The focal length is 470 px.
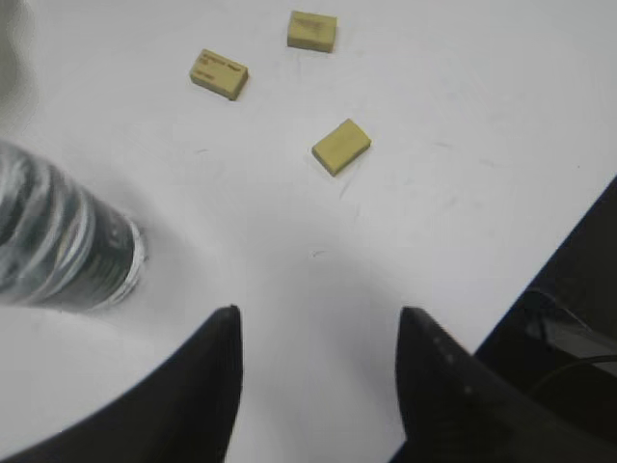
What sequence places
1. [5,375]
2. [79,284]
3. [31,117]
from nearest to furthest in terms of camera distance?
[79,284] < [5,375] < [31,117]

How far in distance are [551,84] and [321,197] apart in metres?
0.171

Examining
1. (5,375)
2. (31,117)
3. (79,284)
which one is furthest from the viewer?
(31,117)

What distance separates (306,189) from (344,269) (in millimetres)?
54

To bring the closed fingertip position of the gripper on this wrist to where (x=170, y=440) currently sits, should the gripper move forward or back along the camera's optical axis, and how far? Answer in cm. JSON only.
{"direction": "back", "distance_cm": 5.3}

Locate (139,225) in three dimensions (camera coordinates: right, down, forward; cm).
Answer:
(-10.0, 0.7, 28.1)

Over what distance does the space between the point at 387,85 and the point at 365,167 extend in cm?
5.9

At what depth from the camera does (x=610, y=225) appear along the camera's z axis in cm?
105.2

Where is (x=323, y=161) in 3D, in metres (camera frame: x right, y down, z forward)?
(0.009, -0.031, 0.287)

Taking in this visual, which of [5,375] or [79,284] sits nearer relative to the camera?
[79,284]

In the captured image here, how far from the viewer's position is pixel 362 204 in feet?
0.950

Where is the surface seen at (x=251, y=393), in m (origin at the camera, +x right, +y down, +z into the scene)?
(-0.032, 0.099, 0.261)

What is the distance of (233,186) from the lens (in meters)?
0.289

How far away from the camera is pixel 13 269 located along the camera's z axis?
0.159 metres

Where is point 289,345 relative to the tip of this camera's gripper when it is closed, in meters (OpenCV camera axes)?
(-0.014, 0.039, 0.148)

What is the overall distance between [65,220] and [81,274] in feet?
0.094

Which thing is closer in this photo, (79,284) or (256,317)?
(79,284)

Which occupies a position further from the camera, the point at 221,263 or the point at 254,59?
the point at 254,59

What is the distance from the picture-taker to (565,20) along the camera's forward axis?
1.073 feet

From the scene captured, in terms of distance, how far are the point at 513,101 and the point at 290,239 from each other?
17.1 cm

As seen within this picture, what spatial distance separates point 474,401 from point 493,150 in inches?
9.91

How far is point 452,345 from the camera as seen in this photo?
3.81 inches

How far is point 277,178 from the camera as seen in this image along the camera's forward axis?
291mm

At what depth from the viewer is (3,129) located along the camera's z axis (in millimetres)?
292

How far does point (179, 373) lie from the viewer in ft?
0.280

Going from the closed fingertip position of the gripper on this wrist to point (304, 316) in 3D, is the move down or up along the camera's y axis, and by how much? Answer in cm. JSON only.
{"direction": "down", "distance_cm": 2.4}

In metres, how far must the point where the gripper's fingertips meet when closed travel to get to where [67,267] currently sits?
0.116
